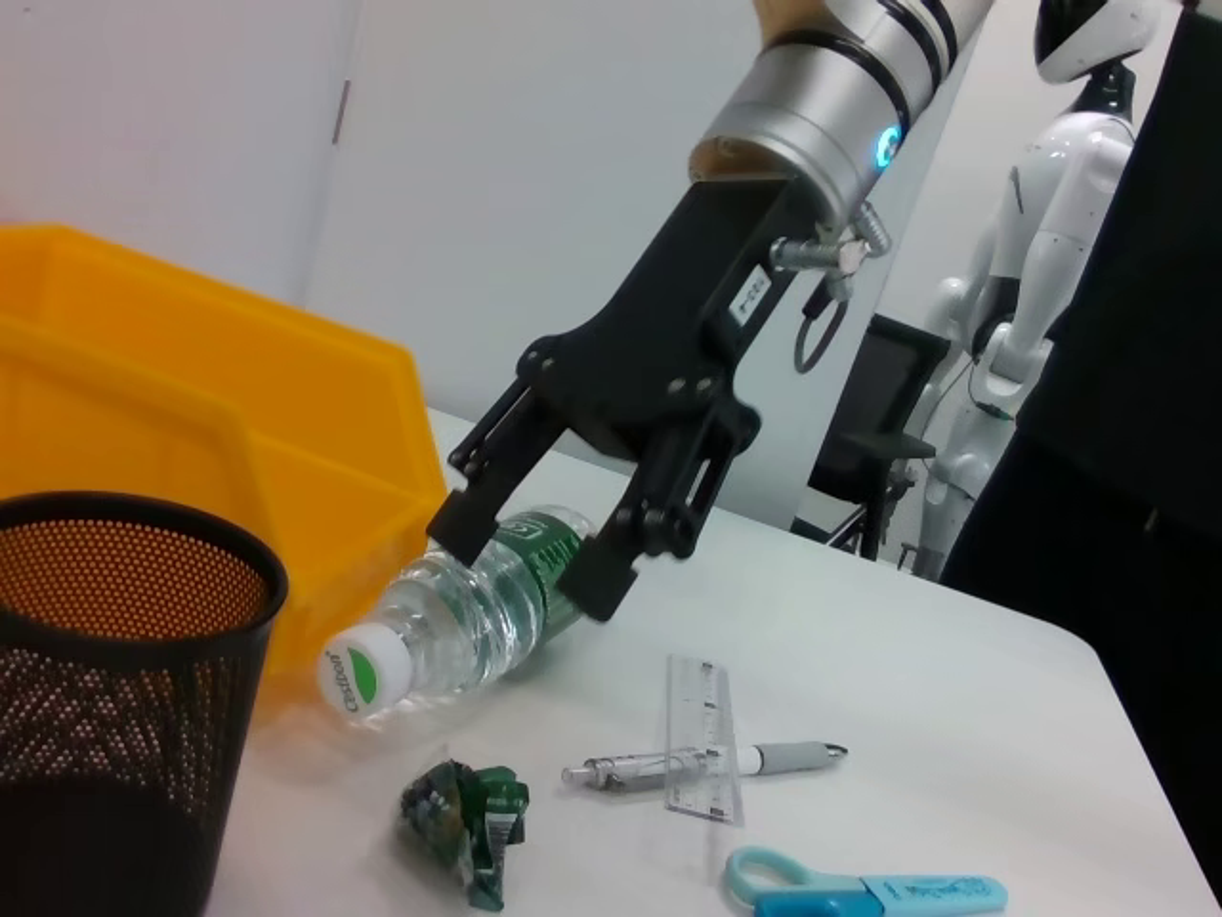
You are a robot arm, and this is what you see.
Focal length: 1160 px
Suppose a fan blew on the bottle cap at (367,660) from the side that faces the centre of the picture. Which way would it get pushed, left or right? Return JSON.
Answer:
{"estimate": "left"}
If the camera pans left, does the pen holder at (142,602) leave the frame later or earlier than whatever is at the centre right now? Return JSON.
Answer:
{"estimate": "later"}
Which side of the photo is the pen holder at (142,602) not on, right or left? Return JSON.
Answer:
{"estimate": "right"}
